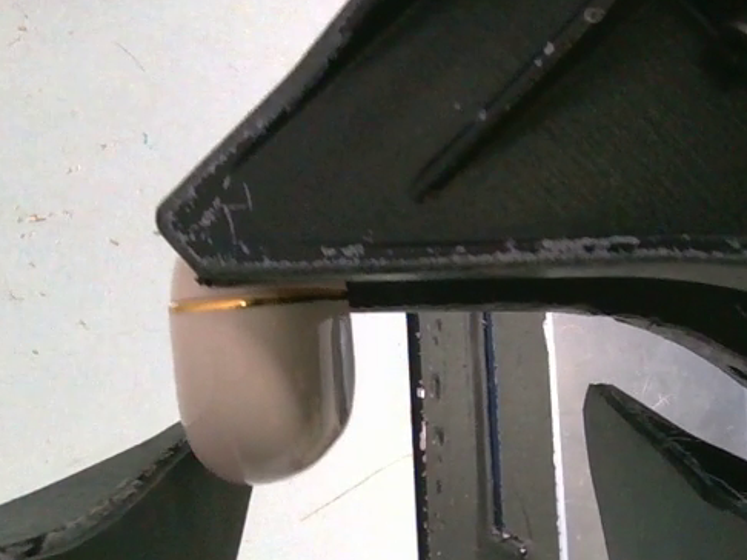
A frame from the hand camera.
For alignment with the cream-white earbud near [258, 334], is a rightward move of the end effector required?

No.

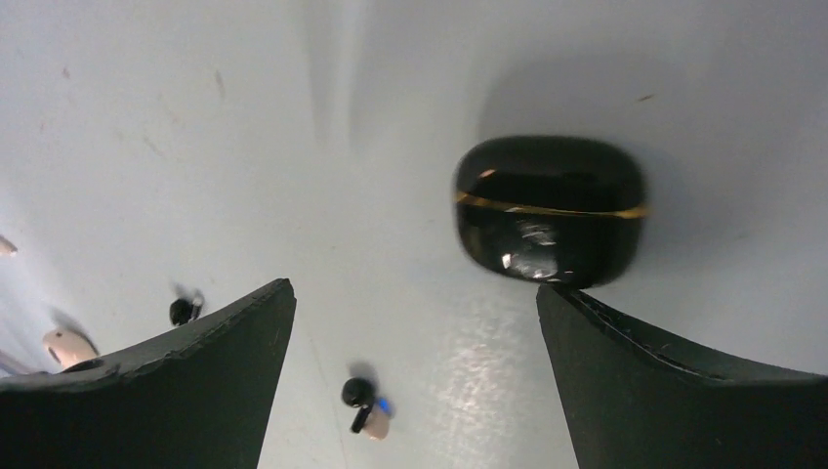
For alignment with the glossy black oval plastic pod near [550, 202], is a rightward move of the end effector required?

Yes.

